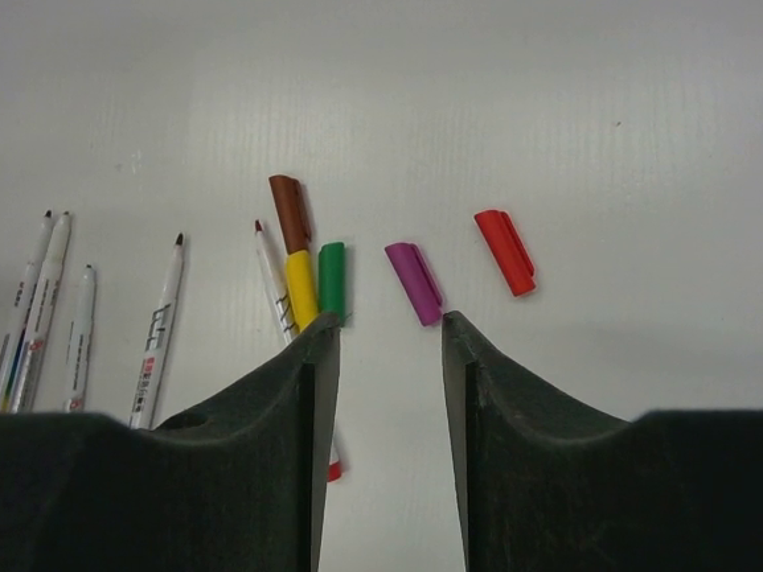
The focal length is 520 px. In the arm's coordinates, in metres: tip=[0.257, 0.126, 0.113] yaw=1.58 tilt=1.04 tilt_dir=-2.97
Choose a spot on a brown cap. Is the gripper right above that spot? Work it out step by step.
Brown cap: pixel (290, 212)
Spot straight below the gripper: (447, 327)
Gap right in the picture: about -0.076 m
Gap up in the picture: about 0.057 m
Picture right, in the arm's axes = (cos(yaw), sin(yaw)) = (cos(1.58), sin(1.58)) = (-0.009, 1.000)
Picture up, in the arm's axes = (-sin(yaw), cos(yaw)) = (-1.000, -0.009)
Move = gap right * picture right + gap up * picture up = -0.076 * (-0.009, 1.000) + 0.057 * (-1.000, -0.009) = (-0.056, -0.077) m
Target = tip + move = (0.257, 0.126) + (-0.056, -0.077) = (0.201, 0.049) m
Distance to move = sqrt((-0.056)^2 + (-0.077)^2) = 0.095 m
Lined up (within 0.02 m)? 0.095 >= 0.02, so no
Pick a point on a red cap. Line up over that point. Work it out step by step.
Red cap: pixel (505, 251)
Spot straight below the gripper: (447, 327)
Gap right in the picture: about 0.028 m
Gap up in the picture: about 0.033 m
Picture right, in the arm's axes = (cos(yaw), sin(yaw)) = (cos(1.58), sin(1.58)) = (-0.009, 1.000)
Picture up, in the arm's axes = (-sin(yaw), cos(yaw)) = (-1.000, -0.009)
Move = gap right * picture right + gap up * picture up = 0.028 * (-0.009, 1.000) + 0.033 * (-1.000, -0.009) = (-0.033, 0.028) m
Target = tip + move = (0.257, 0.126) + (-0.033, 0.028) = (0.224, 0.154) m
Distance to move = sqrt((-0.033)^2 + 0.028^2) = 0.043 m
Already lined up (within 0.02 m)? 0.043 >= 0.02, so no
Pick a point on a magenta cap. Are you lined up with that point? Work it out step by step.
Magenta cap: pixel (413, 282)
Spot straight below the gripper: (447, 327)
Gap right in the picture: about -0.015 m
Gap up in the picture: about 0.020 m
Picture right, in the arm's axes = (cos(yaw), sin(yaw)) = (cos(1.58), sin(1.58)) = (-0.009, 1.000)
Picture up, in the arm's axes = (-sin(yaw), cos(yaw)) = (-1.000, -0.009)
Move = gap right * picture right + gap up * picture up = -0.015 * (-0.009, 1.000) + 0.020 * (-1.000, -0.009) = (-0.020, -0.015) m
Target = tip + move = (0.257, 0.126) + (-0.020, -0.015) = (0.237, 0.111) m
Distance to move = sqrt((-0.020)^2 + (-0.015)^2) = 0.025 m
Lined up (within 0.02 m)? 0.025 >= 0.02, so no
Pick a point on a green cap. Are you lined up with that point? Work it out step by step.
Green cap: pixel (331, 279)
Spot straight below the gripper: (447, 327)
Gap right in the picture: about -0.055 m
Gap up in the picture: about 0.023 m
Picture right, in the arm's axes = (cos(yaw), sin(yaw)) = (cos(1.58), sin(1.58)) = (-0.009, 1.000)
Picture up, in the arm's axes = (-sin(yaw), cos(yaw)) = (-1.000, -0.009)
Move = gap right * picture right + gap up * picture up = -0.055 * (-0.009, 1.000) + 0.023 * (-1.000, -0.009) = (-0.023, -0.055) m
Target = tip + move = (0.257, 0.126) + (-0.023, -0.055) = (0.234, 0.071) m
Distance to move = sqrt((-0.023)^2 + (-0.055)^2) = 0.060 m
Lined up (within 0.02 m)? 0.060 >= 0.02, so no
